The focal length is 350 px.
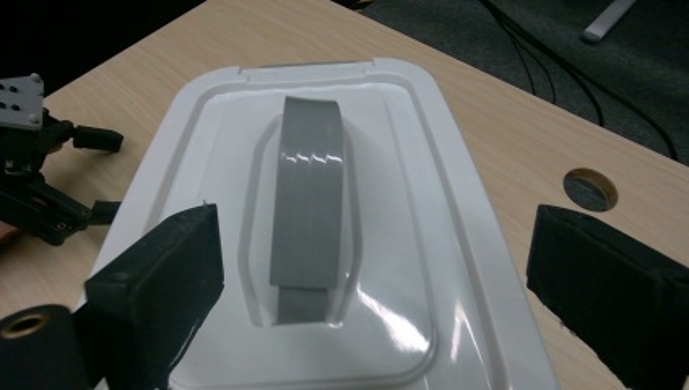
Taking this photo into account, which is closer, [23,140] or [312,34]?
[23,140]

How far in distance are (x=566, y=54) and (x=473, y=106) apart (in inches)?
50.31

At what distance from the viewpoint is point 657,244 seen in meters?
0.31

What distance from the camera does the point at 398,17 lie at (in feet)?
4.90

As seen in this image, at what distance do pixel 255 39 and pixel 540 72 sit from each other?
4.013ft

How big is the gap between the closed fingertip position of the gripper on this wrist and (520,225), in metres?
0.26

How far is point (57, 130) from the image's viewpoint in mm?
328

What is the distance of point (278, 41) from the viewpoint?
1.516 feet

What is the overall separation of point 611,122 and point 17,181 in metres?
1.49

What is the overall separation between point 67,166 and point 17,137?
0.12 meters

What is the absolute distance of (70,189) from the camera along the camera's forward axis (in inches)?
13.90

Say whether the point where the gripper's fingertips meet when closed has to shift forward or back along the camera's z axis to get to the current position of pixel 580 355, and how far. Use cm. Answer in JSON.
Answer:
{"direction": "forward", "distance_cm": 15.5}

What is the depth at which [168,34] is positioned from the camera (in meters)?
0.48

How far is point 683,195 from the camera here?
1.100 feet

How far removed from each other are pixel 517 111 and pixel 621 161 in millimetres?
113

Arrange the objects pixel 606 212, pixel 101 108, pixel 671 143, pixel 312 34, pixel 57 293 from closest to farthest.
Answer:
pixel 57 293
pixel 606 212
pixel 101 108
pixel 312 34
pixel 671 143

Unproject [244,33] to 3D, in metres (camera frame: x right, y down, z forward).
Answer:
(-0.134, -0.217, 0.473)

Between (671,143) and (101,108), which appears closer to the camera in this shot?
(101,108)

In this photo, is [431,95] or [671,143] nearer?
[431,95]

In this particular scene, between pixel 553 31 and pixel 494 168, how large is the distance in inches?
56.26

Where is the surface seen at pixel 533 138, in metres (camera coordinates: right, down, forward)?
(0.201, -0.059, 0.373)

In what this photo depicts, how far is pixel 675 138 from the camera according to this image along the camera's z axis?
1146mm

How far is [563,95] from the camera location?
1.25 meters

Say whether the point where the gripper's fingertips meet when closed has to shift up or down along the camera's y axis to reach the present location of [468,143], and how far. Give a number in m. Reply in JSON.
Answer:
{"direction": "up", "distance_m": 0.060}

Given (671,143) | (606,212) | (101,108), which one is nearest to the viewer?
(606,212)

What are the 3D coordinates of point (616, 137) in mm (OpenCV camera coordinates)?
(289, -61, 372)

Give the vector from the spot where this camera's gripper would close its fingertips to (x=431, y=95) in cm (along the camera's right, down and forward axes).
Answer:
(6.4, -8.9, 18.1)
